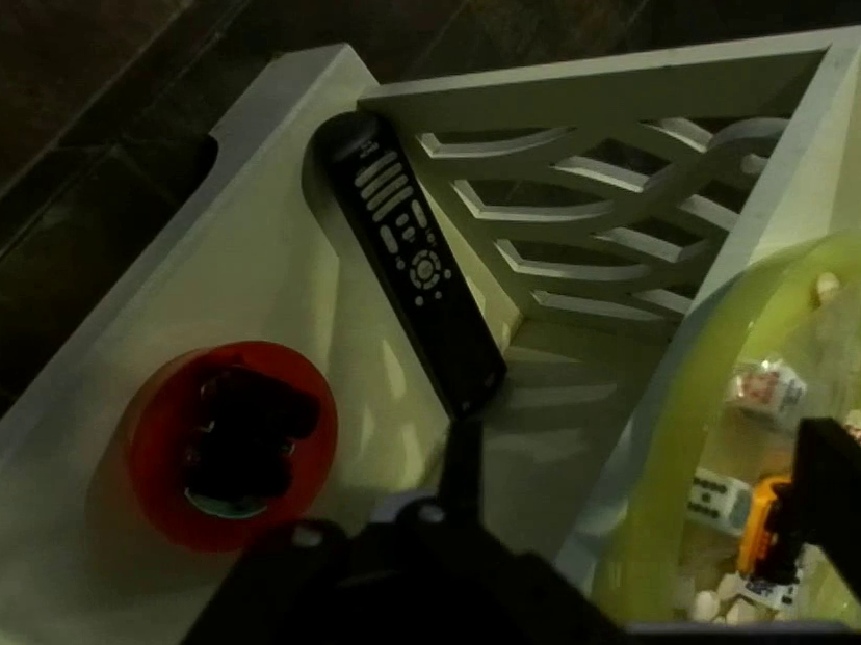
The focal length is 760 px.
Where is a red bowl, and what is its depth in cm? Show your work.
Pixel: (167, 468)
Endpoints: (132, 494), (329, 389)
Apparent span = √((329 - 132)² + (494 - 389)²) = 223 px
Actual span ≈ 11.4 cm
Distance from the camera = focal length × actual span / apparent span = 760 × 11.4 / 223 = 38.9 cm
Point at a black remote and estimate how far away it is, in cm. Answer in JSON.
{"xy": [417, 261], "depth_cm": 49.5}
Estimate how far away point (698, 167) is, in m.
0.369
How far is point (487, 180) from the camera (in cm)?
47.2
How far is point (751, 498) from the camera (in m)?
0.227
